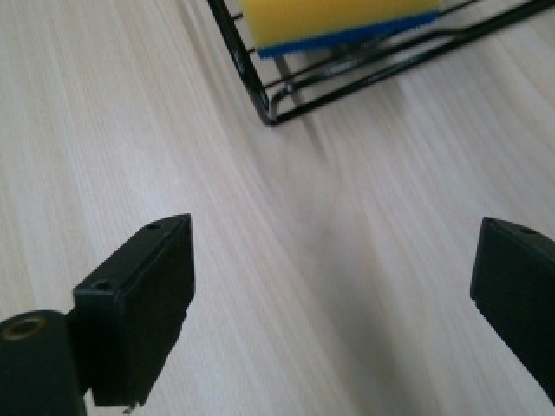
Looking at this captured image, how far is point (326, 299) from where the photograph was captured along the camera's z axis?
0.156 m

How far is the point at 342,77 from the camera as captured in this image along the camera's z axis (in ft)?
0.585

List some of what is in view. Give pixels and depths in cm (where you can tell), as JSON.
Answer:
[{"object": "rack", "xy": [293, 103], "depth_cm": 17.9}, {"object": "sponge", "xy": [337, 19]}]

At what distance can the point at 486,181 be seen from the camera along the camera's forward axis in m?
0.157

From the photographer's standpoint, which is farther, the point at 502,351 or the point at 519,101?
the point at 519,101

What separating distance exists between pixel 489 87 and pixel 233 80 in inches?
4.72

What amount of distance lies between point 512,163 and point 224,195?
127 millimetres

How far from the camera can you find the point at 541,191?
15.2 centimetres

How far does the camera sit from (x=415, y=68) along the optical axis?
17.4 centimetres

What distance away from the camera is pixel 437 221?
0.156 m

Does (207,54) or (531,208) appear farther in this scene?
(207,54)

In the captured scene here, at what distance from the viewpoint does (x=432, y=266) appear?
15.2 centimetres

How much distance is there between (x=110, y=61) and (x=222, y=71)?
63 mm

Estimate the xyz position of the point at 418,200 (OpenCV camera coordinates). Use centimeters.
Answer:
(6.1, -0.3, 15.9)

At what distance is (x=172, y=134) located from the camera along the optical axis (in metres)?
0.186

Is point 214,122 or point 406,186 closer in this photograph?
point 406,186

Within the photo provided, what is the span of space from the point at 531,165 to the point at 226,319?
0.478ft

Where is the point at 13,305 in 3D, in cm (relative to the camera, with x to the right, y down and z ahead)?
(-12.2, 4.5, 17.9)
